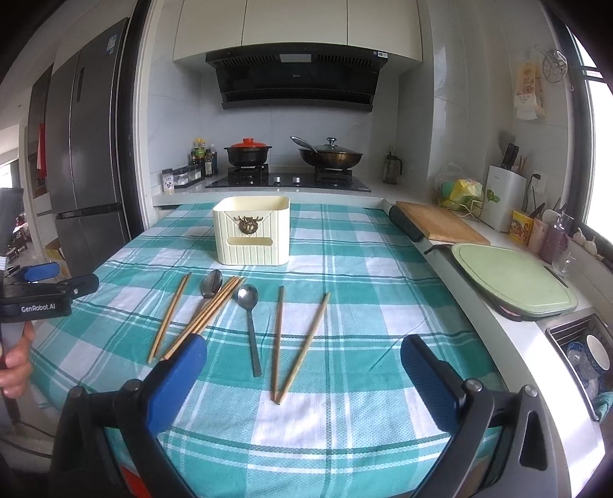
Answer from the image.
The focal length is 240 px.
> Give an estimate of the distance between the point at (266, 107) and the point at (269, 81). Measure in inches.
about 8.6 in
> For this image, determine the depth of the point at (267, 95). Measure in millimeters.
about 1088 mm
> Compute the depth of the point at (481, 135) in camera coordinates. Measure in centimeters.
about 67.0 cm
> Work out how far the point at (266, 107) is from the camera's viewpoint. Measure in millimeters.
about 1204 mm
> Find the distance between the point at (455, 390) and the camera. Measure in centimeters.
about 6.2 cm
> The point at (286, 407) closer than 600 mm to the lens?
yes
